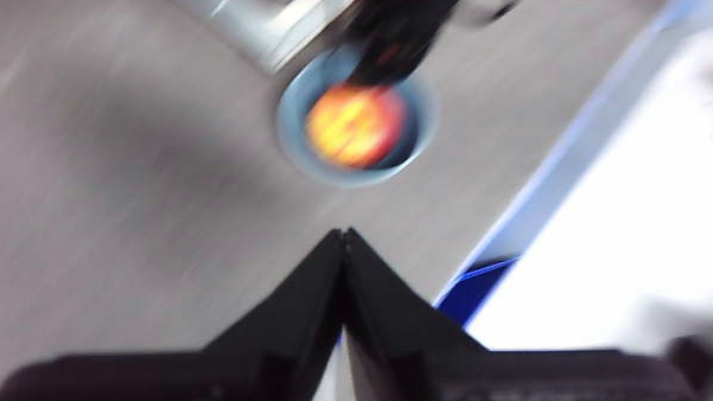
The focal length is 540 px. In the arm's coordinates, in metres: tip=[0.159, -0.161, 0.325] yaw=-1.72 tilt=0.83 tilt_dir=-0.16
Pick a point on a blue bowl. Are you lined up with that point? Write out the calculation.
Blue bowl: pixel (329, 68)
Spot straight below the gripper: (338, 359)
Offset right in the image: about -0.008 m
Offset up in the image: about 0.228 m
Image right, in the arm's axes = (cos(yaw), sin(yaw)) = (cos(-1.72), sin(-1.72)) = (-0.149, -0.989)
Image up, in the arm's axes = (-sin(yaw), cos(yaw)) = (0.989, -0.149)
Move = offset right * image right + offset up * image up = -0.008 * (-0.149, -0.989) + 0.228 * (0.989, -0.149) = (0.227, -0.026) m
Goal = tip + move = (0.159, -0.161) + (0.227, -0.026) = (0.386, -0.187) m
Distance to move = sqrt(0.227^2 + (-0.026)^2) = 0.228 m
Lined up (within 0.02 m)? 0.228 >= 0.02, so no
